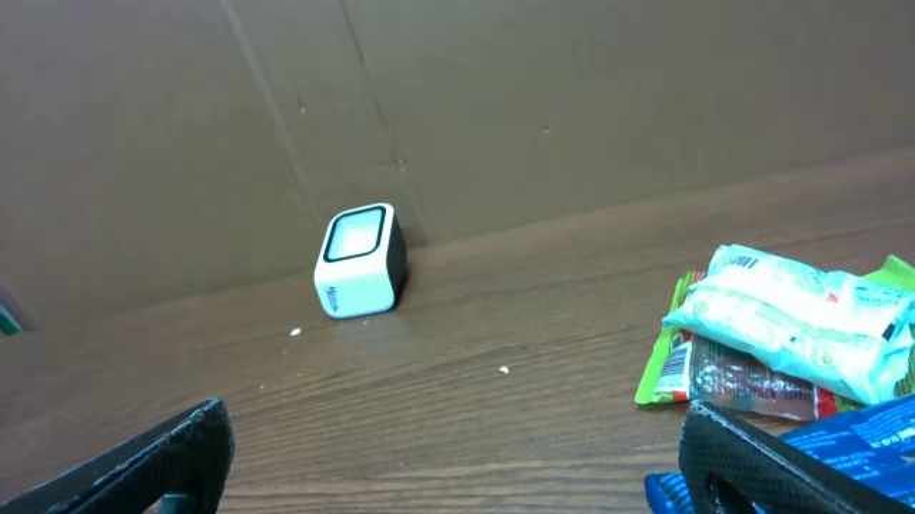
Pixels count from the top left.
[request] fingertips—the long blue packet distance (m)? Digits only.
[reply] 0.205
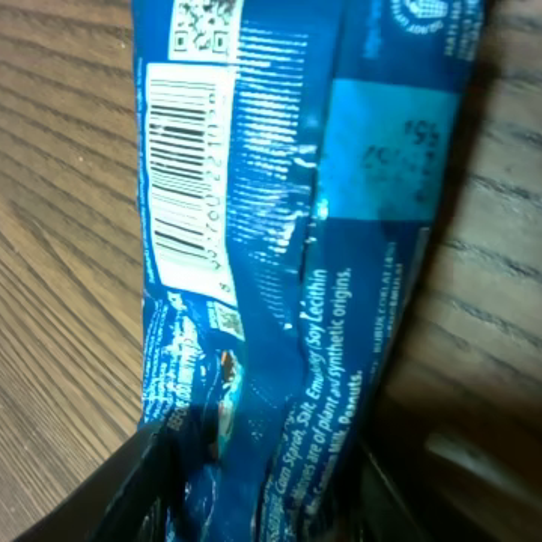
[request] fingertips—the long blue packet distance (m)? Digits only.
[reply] 0.066
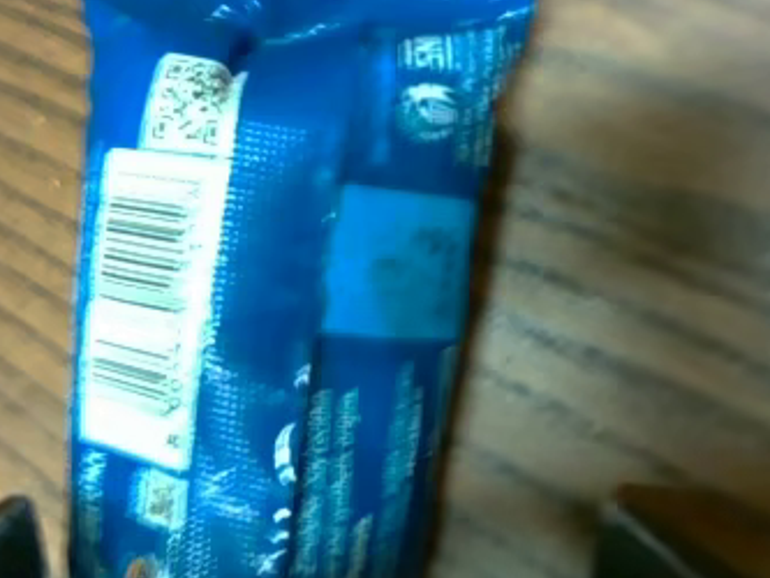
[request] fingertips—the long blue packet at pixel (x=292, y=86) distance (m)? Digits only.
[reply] 0.056
